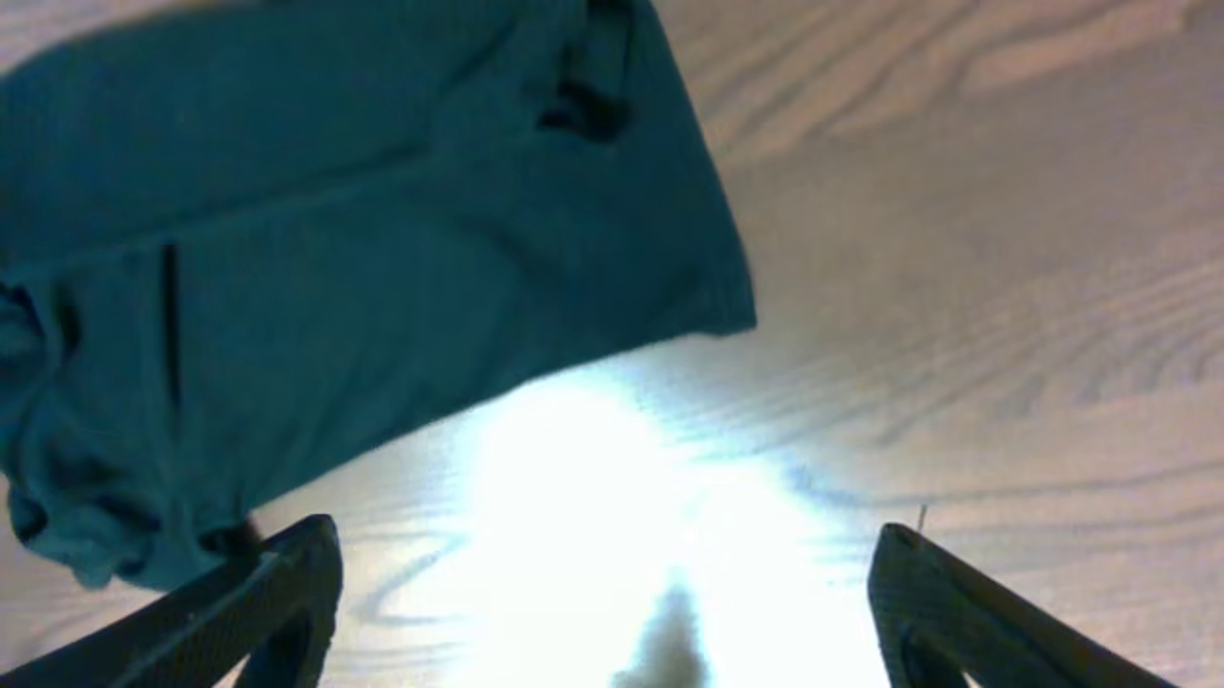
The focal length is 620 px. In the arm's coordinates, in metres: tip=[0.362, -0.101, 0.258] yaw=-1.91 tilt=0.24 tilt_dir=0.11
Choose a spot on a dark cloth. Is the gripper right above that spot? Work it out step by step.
Dark cloth: at (364, 207)
Going straight down, the gripper lands at: (659, 306)
Error right in the image ≈ -0.176 m
Error up in the image ≈ 0.054 m
Image right, in the arm's axes = (cos(yaw), sin(yaw)) = (cos(-1.91), sin(-1.91)) = (-0.333, -0.943)
Image up, in the arm's axes = (-sin(yaw), cos(yaw)) = (0.943, -0.333)
Move = error right · image right + error up · image up = -0.176 · (-0.333, -0.943) + 0.054 · (0.943, -0.333) = (0.110, 0.148) m
New position = tip + move = (0.362, -0.101) + (0.110, 0.148) = (0.472, 0.047) m
Length of the move = √(0.110² + 0.148²) = 0.184 m
Lined up (within 0.02 m)? 0.184 ≥ 0.02, so no
